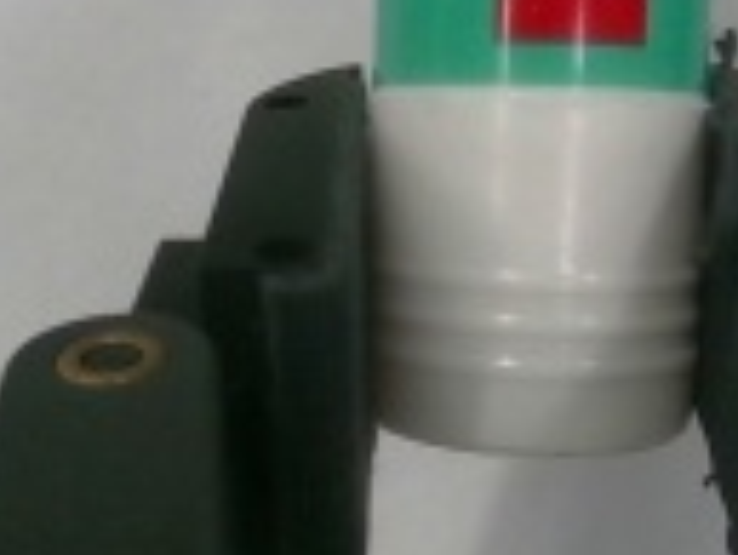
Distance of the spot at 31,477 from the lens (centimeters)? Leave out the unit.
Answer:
6.8
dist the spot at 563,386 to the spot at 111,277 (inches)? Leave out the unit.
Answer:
4.0
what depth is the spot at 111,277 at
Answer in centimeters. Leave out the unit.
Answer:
17.4
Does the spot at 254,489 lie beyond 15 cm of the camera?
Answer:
Nope.
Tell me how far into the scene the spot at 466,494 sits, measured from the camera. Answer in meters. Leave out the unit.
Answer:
0.158
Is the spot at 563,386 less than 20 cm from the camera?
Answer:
Yep.
